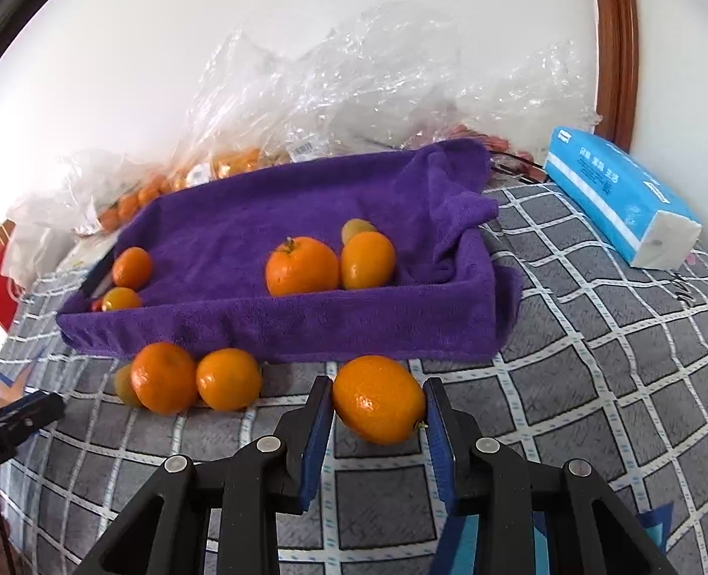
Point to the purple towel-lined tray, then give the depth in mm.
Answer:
[291,316], 145 mm

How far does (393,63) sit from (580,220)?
0.224 metres

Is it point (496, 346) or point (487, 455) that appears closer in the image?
point (487, 455)

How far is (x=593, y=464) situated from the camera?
3.32 inches

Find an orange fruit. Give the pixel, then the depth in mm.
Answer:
[379, 400], 98 mm

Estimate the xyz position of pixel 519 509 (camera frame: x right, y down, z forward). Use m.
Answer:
(0.034, 0.047, 0.046)

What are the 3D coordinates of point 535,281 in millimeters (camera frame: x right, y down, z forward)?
(106, -5, 162)

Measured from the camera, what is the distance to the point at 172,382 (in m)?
0.132

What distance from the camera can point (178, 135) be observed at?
0.425 m

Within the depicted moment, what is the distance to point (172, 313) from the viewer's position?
153 millimetres

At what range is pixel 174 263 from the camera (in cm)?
25.4

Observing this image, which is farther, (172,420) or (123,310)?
(123,310)

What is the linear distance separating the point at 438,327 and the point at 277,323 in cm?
7.6

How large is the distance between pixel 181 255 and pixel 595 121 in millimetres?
512

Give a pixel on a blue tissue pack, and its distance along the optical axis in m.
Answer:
(621, 205), 0.163 m

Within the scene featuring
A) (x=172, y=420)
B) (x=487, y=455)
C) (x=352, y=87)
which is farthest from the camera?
(x=352, y=87)

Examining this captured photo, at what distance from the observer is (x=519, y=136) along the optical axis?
325 mm

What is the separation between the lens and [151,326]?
0.158m

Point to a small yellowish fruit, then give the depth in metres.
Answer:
(125, 385), 0.139 metres

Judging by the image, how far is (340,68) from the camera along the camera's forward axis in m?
0.276

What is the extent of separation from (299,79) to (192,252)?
0.847ft
